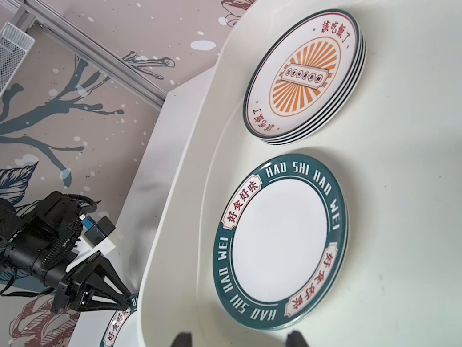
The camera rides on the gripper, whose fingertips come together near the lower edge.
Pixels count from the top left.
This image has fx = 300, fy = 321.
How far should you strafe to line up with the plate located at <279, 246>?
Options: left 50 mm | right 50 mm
right 50 mm
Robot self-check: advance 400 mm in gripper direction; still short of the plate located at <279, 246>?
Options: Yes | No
No
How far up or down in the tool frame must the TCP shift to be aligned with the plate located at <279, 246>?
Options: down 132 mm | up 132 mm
down 132 mm
